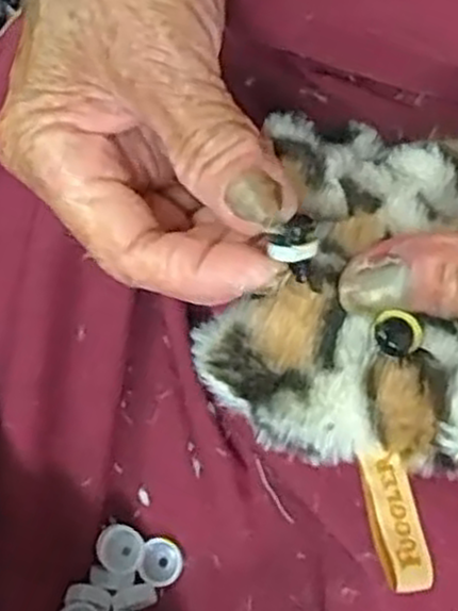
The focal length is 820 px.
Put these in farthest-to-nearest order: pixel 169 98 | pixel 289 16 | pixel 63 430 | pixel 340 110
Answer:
pixel 63 430 > pixel 340 110 > pixel 289 16 > pixel 169 98

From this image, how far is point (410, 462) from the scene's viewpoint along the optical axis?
0.670 feet

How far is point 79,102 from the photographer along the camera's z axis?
21.3 cm

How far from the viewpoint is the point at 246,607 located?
11.53 inches

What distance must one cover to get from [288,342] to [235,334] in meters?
0.01

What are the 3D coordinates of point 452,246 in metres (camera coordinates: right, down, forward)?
(0.055, -0.015, 0.206)

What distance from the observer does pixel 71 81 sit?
0.21m

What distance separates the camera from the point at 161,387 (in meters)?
0.32

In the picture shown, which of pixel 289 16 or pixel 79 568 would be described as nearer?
pixel 289 16

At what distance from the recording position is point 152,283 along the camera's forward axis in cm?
21.3

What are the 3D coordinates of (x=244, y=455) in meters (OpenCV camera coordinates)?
(0.005, 0.055, 0.308)

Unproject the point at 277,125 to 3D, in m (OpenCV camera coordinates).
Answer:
(0.014, -0.054, 0.243)

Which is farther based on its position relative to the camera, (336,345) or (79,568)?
(79,568)

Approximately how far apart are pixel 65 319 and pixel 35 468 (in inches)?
2.15

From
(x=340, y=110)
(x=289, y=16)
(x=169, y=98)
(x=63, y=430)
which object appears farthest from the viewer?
(x=63, y=430)

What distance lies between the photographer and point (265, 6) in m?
0.23

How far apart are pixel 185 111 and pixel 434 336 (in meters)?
0.08

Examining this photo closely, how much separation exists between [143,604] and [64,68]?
0.19 m

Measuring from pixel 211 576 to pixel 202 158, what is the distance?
16.5 centimetres

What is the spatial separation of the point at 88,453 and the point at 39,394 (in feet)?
0.10

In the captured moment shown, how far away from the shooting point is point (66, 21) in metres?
0.20

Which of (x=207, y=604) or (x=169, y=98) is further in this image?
(x=207, y=604)

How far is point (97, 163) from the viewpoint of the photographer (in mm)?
215
